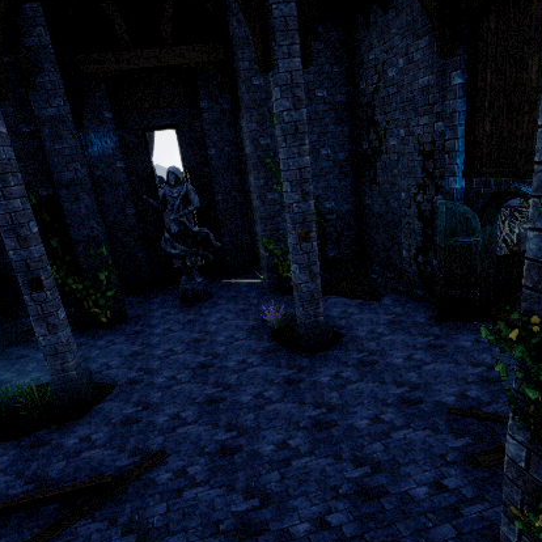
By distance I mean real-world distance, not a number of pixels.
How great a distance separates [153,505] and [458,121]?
8695 mm

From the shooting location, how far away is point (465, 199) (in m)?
9.08

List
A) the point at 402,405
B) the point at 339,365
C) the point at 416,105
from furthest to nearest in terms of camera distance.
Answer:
the point at 416,105 → the point at 339,365 → the point at 402,405

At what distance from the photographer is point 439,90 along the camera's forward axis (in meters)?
9.27

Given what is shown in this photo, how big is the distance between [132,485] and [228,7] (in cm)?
1156

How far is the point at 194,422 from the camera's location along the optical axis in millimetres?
6736

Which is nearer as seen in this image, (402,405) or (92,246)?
(402,405)

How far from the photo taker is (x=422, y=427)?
592cm

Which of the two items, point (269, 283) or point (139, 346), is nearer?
point (139, 346)

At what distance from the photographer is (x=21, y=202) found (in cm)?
694

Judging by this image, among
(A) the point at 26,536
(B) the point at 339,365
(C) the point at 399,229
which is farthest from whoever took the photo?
(C) the point at 399,229

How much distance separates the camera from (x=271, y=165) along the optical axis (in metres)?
12.3

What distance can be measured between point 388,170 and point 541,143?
9.35 m

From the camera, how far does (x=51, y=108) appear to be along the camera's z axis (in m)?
10.7

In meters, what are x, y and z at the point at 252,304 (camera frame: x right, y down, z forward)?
(-0.57, 1.03, 12.36)

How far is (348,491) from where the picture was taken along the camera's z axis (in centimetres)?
489

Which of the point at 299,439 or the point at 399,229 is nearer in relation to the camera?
the point at 299,439

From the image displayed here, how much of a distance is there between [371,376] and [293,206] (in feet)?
11.4

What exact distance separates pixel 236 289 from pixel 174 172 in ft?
13.6

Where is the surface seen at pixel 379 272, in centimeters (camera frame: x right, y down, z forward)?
(324, 12, 1278)

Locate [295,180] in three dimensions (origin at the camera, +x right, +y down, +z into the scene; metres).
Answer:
(0.44, -1.64, 8.03)

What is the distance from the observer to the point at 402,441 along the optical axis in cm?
566

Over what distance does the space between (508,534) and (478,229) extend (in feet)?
21.6
